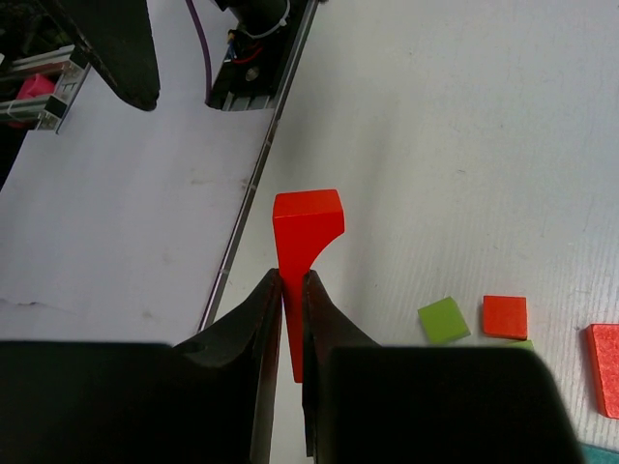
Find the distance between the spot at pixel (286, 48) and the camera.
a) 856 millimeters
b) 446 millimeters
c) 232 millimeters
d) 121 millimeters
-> b) 446 millimeters
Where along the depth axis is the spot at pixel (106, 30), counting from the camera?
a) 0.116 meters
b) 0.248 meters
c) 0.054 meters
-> a) 0.116 meters
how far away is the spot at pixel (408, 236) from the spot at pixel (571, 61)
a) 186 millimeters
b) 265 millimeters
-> a) 186 millimeters
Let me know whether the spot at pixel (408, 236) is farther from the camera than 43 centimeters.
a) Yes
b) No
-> b) No
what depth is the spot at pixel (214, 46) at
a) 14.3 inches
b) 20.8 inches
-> b) 20.8 inches
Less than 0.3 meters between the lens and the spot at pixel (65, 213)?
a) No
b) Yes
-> a) No
